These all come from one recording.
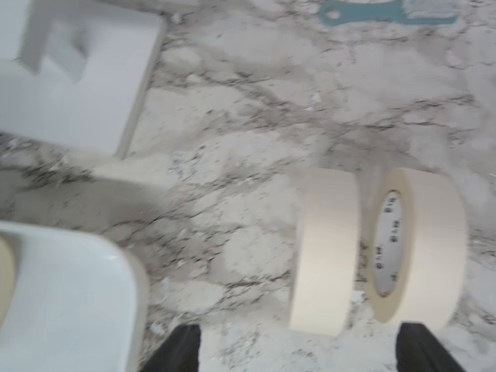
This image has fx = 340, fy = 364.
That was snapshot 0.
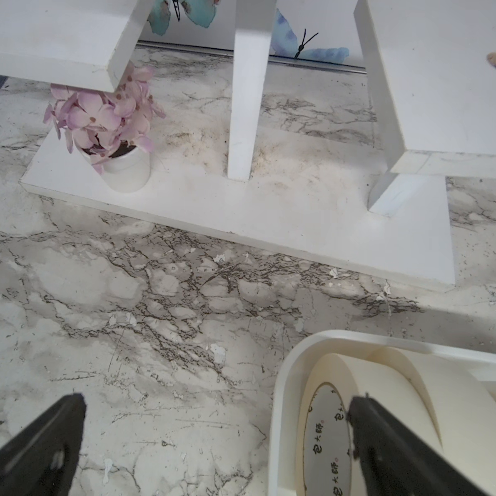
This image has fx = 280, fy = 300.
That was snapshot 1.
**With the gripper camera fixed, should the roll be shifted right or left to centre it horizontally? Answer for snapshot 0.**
left

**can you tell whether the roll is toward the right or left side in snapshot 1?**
right

